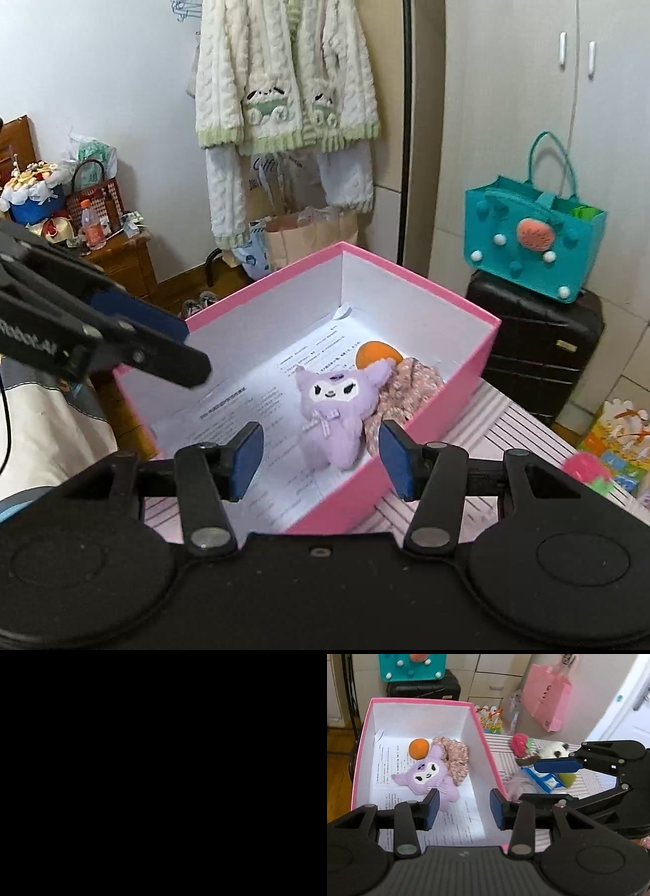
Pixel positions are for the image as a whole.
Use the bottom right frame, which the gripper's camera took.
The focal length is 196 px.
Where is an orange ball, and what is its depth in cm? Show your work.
Location: (419, 748)
Edge pixels: (408, 749), (429, 749)
Apparent size = 429 - 408 = 21 px
Actual size ~ 4.3 cm
Depth = focal length * actual size / apparent size = 196 * 4.3 / 21 = 40.1 cm
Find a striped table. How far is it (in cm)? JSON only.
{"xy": [502, 753], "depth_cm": 47.9}
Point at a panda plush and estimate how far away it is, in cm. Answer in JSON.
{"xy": [552, 750], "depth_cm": 44.2}
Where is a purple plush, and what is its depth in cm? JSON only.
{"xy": [432, 777], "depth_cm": 33.7}
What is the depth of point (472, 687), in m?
1.194
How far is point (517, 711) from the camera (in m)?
1.232
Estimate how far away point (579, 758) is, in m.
0.192
